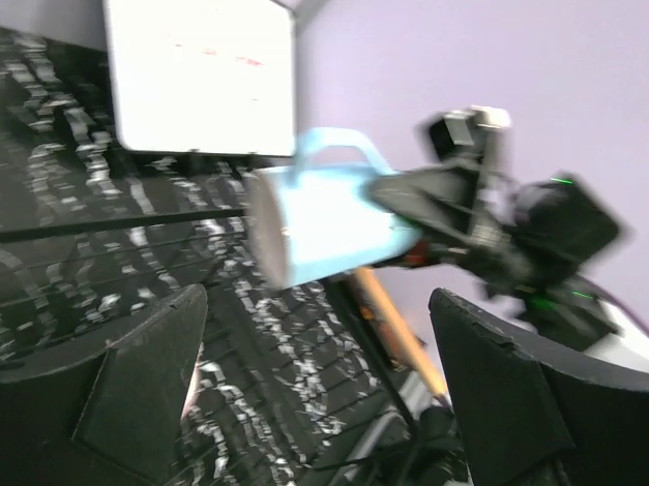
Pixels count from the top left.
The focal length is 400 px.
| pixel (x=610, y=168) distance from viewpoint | 64.4 cm |
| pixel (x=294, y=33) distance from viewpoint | 84.6 cm |
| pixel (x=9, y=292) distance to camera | 36.6 cm |
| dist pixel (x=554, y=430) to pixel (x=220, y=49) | 72.2 cm |
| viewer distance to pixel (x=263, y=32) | 75.2 cm |
